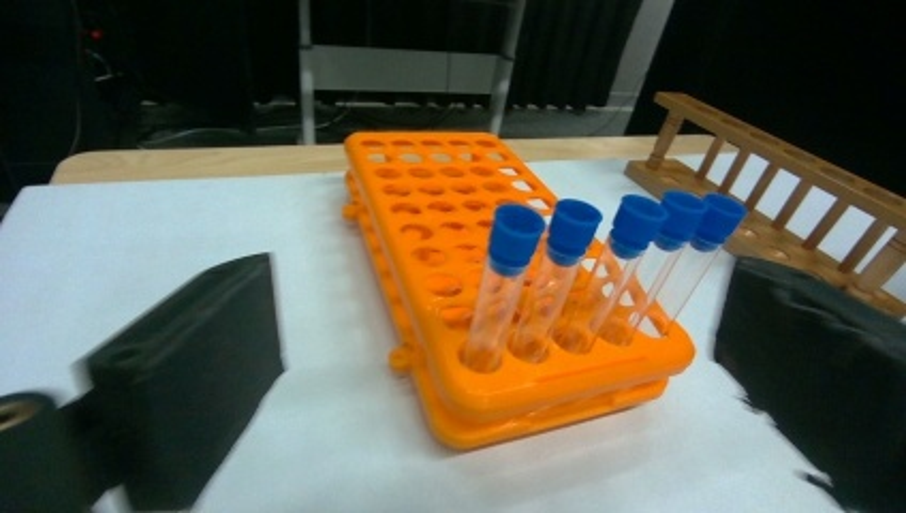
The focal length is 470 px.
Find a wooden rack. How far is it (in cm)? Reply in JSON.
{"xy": [763, 240], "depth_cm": 37.9}
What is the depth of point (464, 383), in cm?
17.7
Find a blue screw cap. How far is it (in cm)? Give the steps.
Pixel: (639, 219)
Opposite edges: (624, 256), (647, 199)
Size in pixels = sqrt((647 - 624)**2 + (256 - 199)**2) = 61 px
Physical size ~ 2.2 cm
Distance = focal length * physical size / size in pixels = 470 * 2.2 / 61 = 17.0 cm
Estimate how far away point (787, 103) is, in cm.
114.4
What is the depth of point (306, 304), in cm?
26.6
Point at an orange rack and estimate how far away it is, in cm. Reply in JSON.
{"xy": [428, 178], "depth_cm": 30.7}
